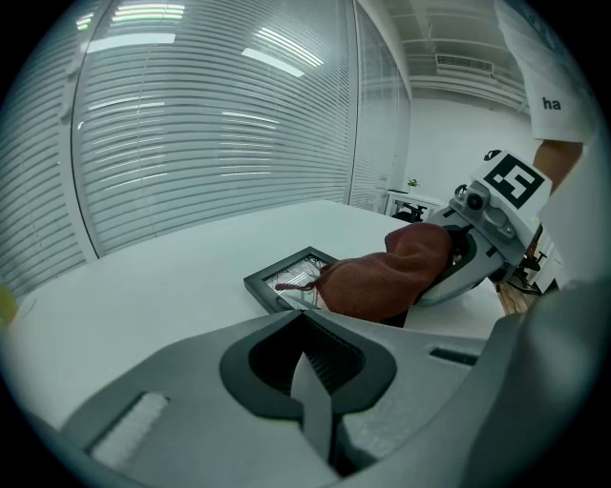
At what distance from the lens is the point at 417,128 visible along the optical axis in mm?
1640

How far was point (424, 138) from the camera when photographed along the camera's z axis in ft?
5.412

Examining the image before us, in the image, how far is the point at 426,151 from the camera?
1722 mm

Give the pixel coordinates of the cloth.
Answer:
[383,280]
